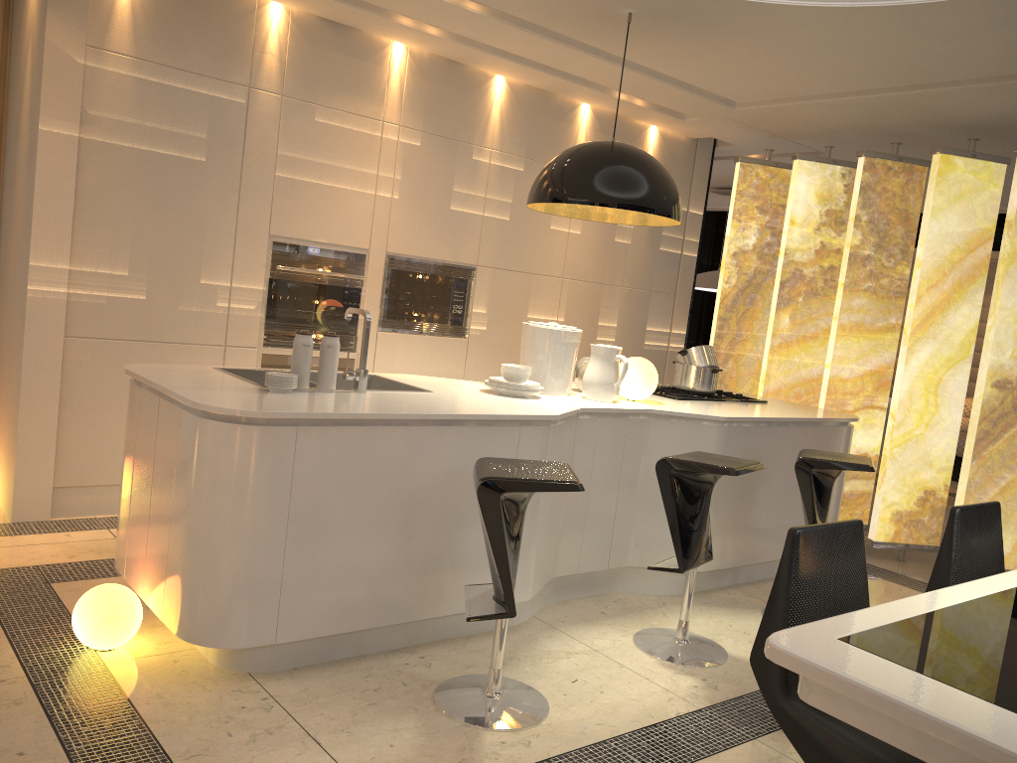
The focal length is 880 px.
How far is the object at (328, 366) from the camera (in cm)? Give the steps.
Edges: (331, 332), (325, 392)
Actual size ≈ 21.9 cm
Size in the image = √((331 − 325)² + (392 − 332)²) = 60 px
Depth = focal length × actual size / size in the image = 880 × 21.9 / 60 = 321.2 cm
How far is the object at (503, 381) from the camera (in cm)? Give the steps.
Edges: (486, 379), (539, 383)
Actual size ≈ 23.4 cm
Size in the image = √((539 − 486)² + (383 − 379)²) = 53 px
Depth = focal length × actual size / size in the image = 880 × 23.4 / 53 = 388.5 cm
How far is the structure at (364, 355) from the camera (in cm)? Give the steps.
Edges: (359, 308), (359, 392)
Actual size ≈ 31.9 cm
Size in the image = 392 − 308 = 84 px
Depth = focal length × actual size / size in the image = 880 × 31.9 / 84 = 334.2 cm
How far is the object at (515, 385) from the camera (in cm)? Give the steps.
Edges: (485, 380), (541, 386)
Actual size ≈ 24.7 cm
Size in the image = √((541 − 485)² + (386 − 380)²) = 56 px
Depth = focal length × actual size / size in the image = 880 × 24.7 / 56 = 388.1 cm
